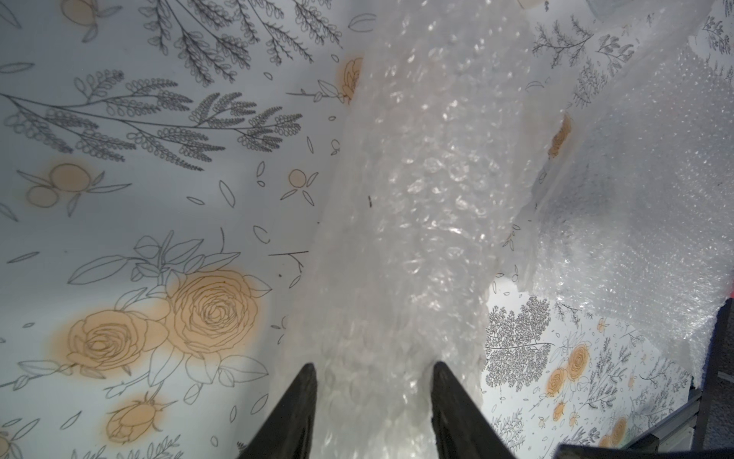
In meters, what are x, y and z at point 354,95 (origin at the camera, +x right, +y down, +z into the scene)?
(-0.009, -0.071, 0.147)

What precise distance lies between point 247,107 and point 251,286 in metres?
0.086

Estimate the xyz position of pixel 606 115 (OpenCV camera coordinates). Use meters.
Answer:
(0.236, -0.105, 0.257)

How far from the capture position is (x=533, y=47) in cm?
20.3

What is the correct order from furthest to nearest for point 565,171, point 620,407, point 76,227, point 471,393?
1. point 620,407
2. point 565,171
3. point 471,393
4. point 76,227

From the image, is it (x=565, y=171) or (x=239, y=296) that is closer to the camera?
(x=239, y=296)

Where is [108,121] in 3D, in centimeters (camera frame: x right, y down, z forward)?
(-10.8, -4.1, 10.6)

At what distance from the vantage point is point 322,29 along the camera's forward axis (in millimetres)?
137

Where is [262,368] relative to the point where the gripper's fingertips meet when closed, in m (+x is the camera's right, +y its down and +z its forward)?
(-0.060, 0.023, 0.049)

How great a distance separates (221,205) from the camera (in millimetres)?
127

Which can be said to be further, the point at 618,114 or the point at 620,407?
the point at 620,407

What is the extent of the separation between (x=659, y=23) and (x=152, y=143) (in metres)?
0.476

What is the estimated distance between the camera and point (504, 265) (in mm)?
220

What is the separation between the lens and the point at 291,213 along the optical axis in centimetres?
14.2

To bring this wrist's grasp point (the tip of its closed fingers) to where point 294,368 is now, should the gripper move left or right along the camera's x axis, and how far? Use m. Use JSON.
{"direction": "left", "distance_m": 0.044}

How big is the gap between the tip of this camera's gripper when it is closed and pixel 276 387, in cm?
8.4

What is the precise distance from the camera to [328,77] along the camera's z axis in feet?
0.464

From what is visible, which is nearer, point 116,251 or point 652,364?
point 116,251

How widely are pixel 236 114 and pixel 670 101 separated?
475 mm

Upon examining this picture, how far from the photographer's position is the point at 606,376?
32.7cm

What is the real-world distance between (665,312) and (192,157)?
1.850ft

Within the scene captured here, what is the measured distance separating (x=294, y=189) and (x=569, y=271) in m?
0.272

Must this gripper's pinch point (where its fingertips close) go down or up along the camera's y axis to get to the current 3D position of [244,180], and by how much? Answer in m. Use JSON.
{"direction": "up", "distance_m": 0.073}

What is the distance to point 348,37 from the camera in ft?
0.471

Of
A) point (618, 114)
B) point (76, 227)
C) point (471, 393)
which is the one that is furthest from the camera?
point (618, 114)

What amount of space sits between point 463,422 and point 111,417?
0.156 meters

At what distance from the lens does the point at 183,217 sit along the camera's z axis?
0.397ft
